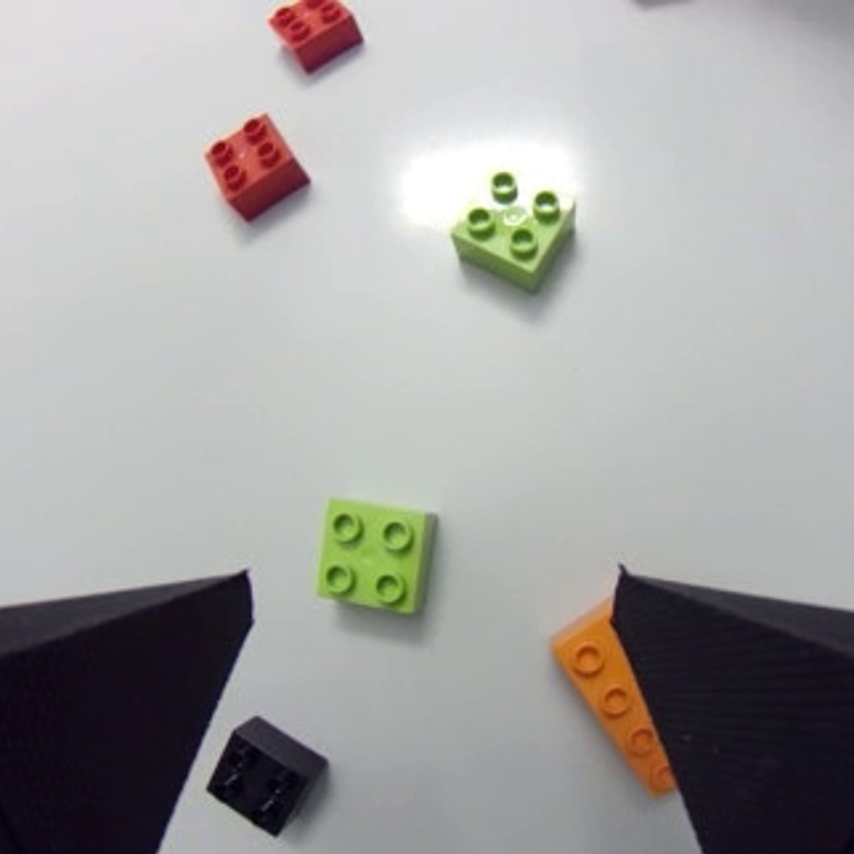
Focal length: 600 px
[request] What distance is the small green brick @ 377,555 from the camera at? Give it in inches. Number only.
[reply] 7.0
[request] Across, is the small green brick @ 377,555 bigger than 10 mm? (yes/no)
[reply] Yes
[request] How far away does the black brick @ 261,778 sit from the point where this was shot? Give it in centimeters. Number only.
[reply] 17.5
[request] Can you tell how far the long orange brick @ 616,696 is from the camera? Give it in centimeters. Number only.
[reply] 15.9
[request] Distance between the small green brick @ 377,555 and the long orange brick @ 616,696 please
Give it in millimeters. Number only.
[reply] 84
